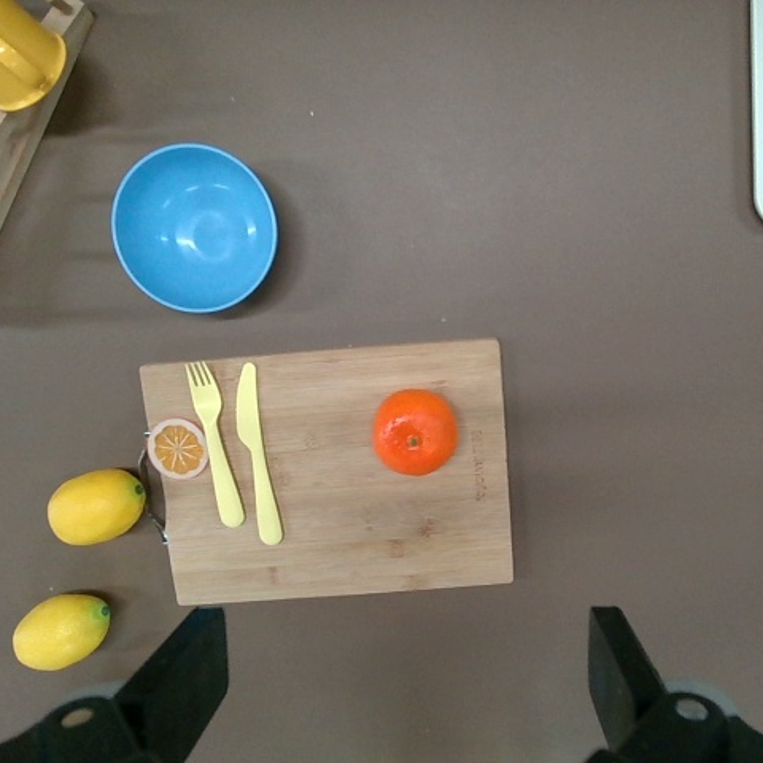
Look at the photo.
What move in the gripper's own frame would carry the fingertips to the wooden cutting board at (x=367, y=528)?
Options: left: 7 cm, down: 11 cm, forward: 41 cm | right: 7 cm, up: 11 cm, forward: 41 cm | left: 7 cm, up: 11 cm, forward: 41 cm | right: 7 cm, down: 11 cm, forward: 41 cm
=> left: 7 cm, down: 11 cm, forward: 41 cm
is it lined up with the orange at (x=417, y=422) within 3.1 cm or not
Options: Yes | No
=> Yes
